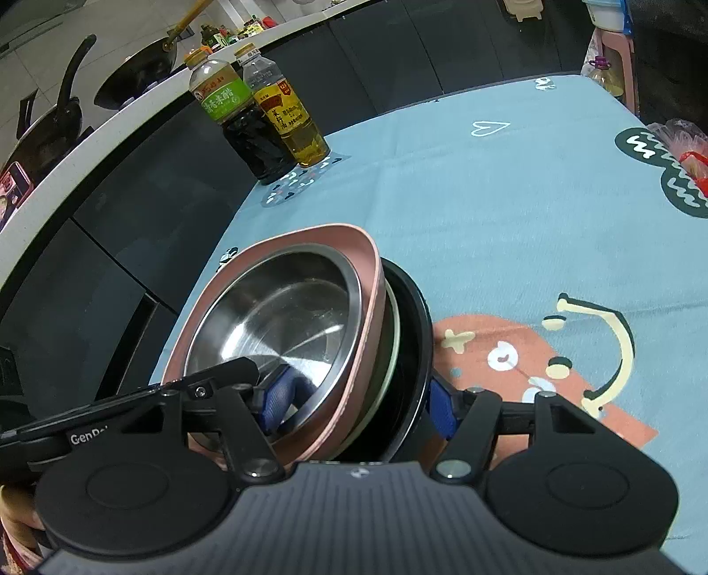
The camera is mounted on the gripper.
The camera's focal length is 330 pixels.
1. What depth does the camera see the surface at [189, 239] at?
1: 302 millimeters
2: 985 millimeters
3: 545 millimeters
3: 545 millimeters
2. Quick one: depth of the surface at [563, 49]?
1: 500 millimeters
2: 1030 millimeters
2: 1030 millimeters
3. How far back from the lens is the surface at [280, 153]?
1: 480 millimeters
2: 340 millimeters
1: 480 millimeters
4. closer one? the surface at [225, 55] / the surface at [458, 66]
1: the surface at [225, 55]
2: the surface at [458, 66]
1: the surface at [225, 55]
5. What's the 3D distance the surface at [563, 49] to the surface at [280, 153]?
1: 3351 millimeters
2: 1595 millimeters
2: 1595 millimeters
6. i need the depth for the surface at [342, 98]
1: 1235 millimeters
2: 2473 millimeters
1: 1235 millimeters
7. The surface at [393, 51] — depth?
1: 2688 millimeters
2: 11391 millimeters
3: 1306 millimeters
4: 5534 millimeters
3: 1306 millimeters
